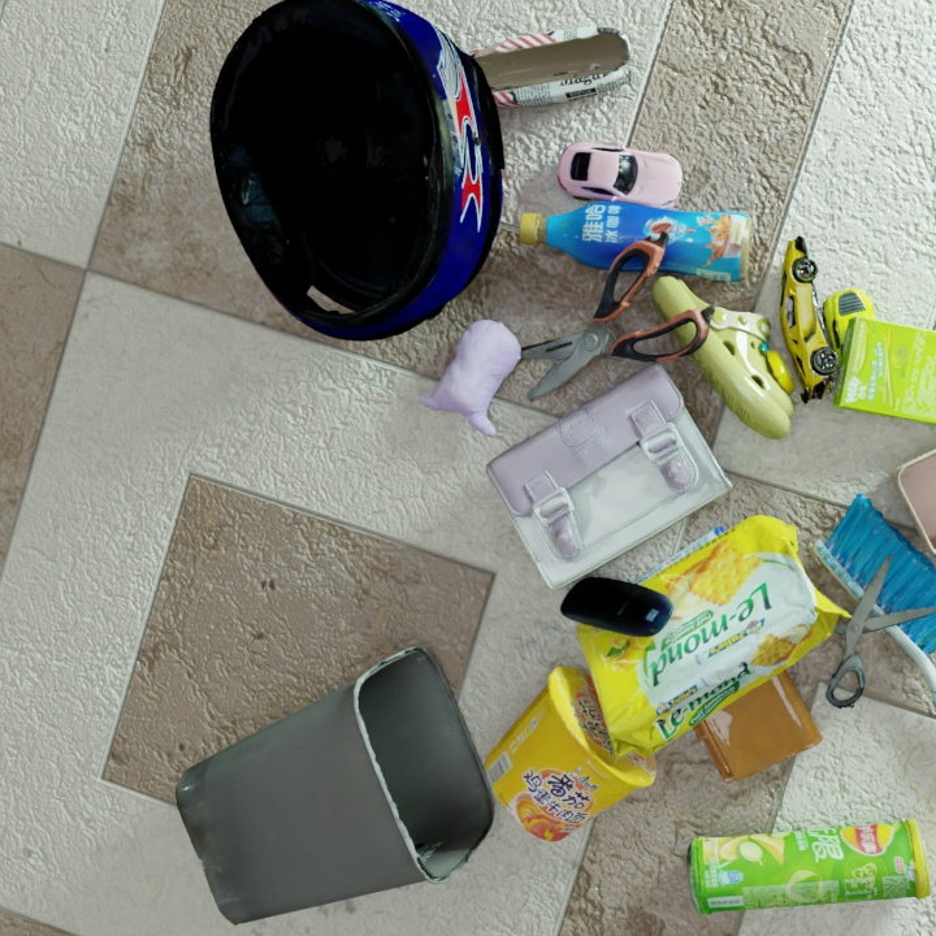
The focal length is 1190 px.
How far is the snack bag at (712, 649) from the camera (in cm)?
109.5
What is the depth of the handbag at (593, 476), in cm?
112.8
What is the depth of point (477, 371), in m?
1.144
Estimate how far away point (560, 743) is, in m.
1.065
